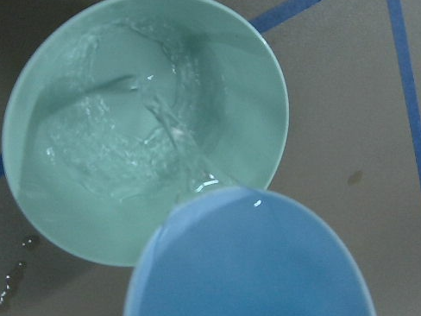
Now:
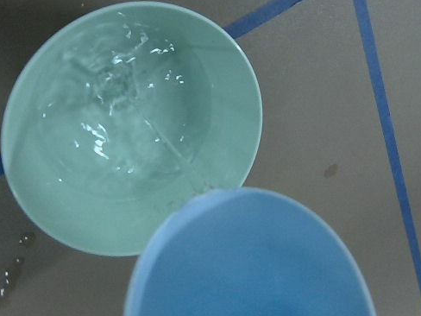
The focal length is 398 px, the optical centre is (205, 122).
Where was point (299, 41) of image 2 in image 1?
[326, 39]
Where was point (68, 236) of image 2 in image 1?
[72, 244]
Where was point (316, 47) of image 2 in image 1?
[343, 45]
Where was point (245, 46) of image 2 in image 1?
[269, 42]
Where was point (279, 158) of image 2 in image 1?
[300, 163]
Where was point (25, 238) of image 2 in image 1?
[28, 241]
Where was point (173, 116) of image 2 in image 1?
[189, 117]
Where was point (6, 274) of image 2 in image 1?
[7, 278]
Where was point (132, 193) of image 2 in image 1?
[142, 198]
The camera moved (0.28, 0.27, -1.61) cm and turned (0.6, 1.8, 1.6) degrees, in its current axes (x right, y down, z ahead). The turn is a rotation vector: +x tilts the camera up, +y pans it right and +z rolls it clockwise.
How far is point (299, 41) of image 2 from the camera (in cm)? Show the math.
Match in image 1: (326, 39)
Lens distortion: small
Corrected for the turn = (326, 39) rotated by (-0.6, -1.8, -1.6) degrees = (310, 41)
Shift in x = 310 − 299 = 11 px
Pixels from centre = 310 − 205 = 105 px
Depth = (focal length × move right − pixels from centre × move ahead) ÷ shift = (398 × 0.28 − 105 × (-1.61)) ÷ 11 = (111.44 − (-169.05)) ÷ 11 = 280.49 ÷ 11 = 25.5 cm
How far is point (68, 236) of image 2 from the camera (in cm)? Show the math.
Match in image 1: (72, 244)
Lens distortion: small
Corrected for the turn = (72, 244) rotated by (-0.6, -1.8, -1.6) degrees = (61, 254)
Shift in y = 254 − 236 = 18 px
Pixels from centre = 254 − 122 = 132 px
Depth = (focal length × move down − pixels from centre × move ahead) ÷ shift = (398 × 0.27 − 132 × (-1.61)) ÷ 18 = (107.46 − (-212.52)) ÷ 18 = 319.98 ÷ 18 = 17.8 cm
